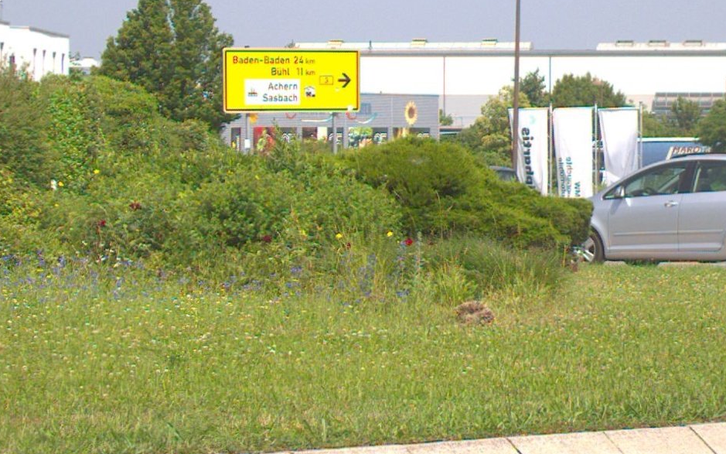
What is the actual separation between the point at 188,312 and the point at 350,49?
104 feet

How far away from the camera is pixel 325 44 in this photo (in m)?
46.2

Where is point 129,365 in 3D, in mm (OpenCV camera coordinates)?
(-1090, 640, 12428)

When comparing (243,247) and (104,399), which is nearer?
(104,399)

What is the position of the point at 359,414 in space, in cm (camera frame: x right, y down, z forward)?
(-1, 77, 1096)

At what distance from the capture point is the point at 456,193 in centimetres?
2546

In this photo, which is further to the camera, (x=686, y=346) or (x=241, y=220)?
(x=241, y=220)

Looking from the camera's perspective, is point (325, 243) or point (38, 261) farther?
point (325, 243)

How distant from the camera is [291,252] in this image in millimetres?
16883

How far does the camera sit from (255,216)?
706 inches

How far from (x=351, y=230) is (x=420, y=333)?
3.69m

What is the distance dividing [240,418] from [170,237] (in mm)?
6555

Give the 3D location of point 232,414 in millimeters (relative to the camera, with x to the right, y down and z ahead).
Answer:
(-537, 768, 10937)

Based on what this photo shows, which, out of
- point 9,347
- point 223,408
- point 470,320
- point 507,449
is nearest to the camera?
point 507,449

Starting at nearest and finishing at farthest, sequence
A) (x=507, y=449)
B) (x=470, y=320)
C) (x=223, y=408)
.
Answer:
1. (x=507, y=449)
2. (x=223, y=408)
3. (x=470, y=320)

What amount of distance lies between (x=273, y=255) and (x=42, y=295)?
3019mm

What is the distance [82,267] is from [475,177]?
1072 centimetres

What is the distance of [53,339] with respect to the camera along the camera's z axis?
13647 millimetres

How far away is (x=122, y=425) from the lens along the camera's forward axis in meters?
10.5

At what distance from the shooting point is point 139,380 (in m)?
11.9

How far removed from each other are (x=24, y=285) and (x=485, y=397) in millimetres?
3816

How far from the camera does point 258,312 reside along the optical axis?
15074 mm

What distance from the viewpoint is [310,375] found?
40.7 feet
